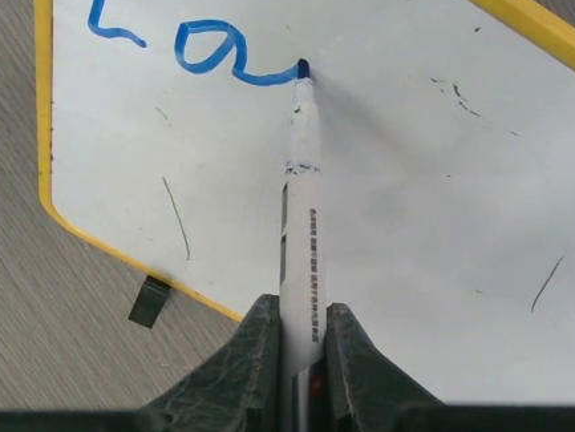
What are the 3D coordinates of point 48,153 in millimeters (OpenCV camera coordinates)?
(-95, -25, 235)

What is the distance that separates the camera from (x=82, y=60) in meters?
0.18

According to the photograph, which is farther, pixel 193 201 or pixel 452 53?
pixel 193 201

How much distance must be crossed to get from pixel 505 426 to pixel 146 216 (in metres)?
0.23

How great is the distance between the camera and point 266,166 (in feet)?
0.63

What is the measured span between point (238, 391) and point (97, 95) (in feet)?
0.46

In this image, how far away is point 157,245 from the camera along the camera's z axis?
262mm

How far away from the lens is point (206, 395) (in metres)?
0.09

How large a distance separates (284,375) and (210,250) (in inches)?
5.54

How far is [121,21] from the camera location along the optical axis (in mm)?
166

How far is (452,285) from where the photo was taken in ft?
0.67

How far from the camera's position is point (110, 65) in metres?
0.18

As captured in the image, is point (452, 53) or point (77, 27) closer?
point (452, 53)

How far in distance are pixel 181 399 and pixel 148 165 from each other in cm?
14.5

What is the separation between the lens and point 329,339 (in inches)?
4.43

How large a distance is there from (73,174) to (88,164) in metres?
0.01

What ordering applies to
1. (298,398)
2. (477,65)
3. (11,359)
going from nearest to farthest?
(298,398) → (477,65) → (11,359)

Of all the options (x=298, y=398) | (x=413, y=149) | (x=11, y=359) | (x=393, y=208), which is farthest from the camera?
(x=11, y=359)

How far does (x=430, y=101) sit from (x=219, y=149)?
76 millimetres

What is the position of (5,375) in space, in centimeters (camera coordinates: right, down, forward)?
(-15.1, 8.6, 31.1)

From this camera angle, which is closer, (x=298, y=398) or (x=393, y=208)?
(x=298, y=398)

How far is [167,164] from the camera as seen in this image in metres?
0.21

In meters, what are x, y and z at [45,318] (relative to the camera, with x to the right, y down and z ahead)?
(-0.128, 0.055, 0.309)
